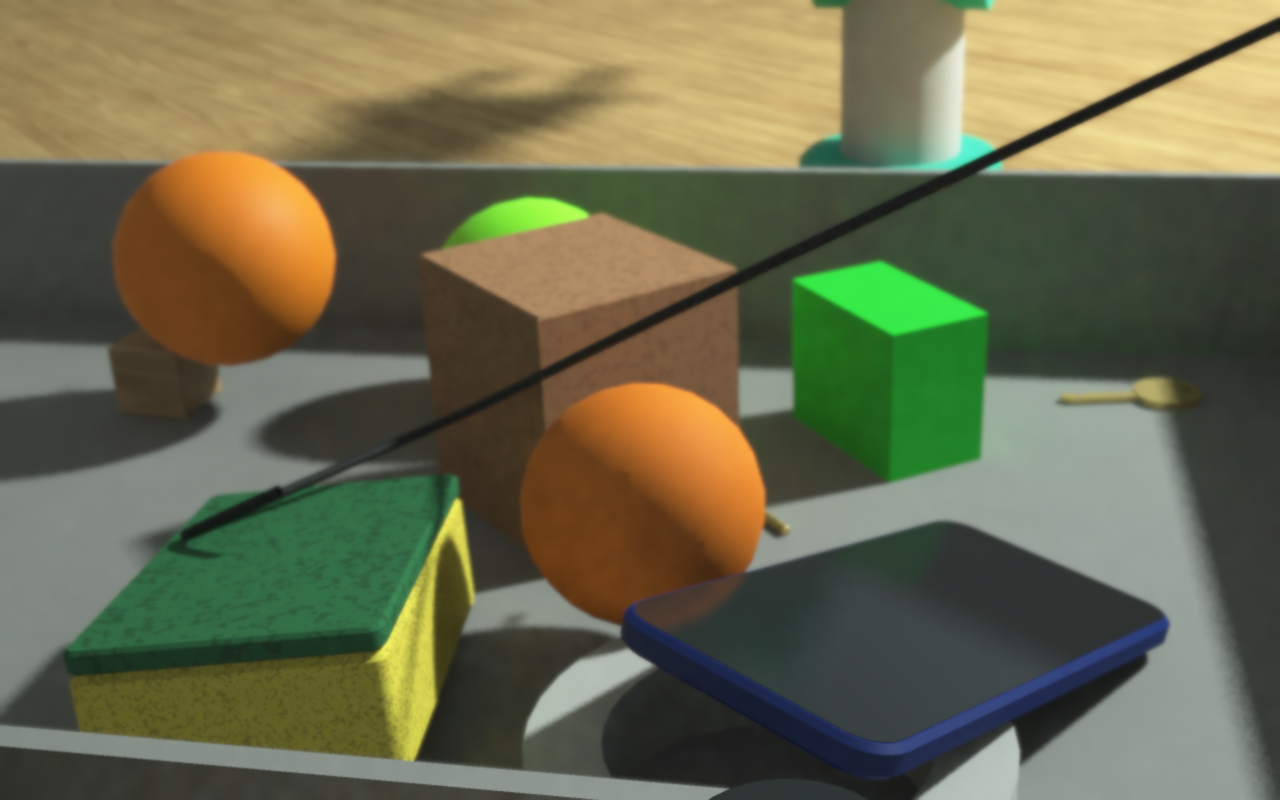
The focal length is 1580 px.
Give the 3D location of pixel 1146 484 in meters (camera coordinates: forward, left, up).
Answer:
(0.519, -0.166, -0.028)

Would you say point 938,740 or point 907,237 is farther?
point 907,237

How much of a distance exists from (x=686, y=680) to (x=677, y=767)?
0.058m

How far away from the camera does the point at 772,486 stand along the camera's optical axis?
0.529 metres

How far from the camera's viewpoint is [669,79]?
1.141 meters

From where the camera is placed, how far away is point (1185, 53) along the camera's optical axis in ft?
3.774

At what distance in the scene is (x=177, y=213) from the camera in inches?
21.57

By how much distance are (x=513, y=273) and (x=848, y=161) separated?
34.0 cm

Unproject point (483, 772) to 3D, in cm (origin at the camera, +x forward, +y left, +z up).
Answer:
(27.3, 2.7, -6.4)

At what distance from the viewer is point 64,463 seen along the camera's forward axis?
0.569 metres

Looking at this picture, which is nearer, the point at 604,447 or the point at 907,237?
the point at 604,447

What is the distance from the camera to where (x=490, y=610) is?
463 mm

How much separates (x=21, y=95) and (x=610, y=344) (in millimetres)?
920

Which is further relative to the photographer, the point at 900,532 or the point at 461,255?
the point at 461,255

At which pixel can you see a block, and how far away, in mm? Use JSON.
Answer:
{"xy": [889, 369], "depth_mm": 513}

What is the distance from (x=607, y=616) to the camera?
1.341ft

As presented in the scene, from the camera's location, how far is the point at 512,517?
1.623 feet

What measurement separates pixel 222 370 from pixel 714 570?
0.316m
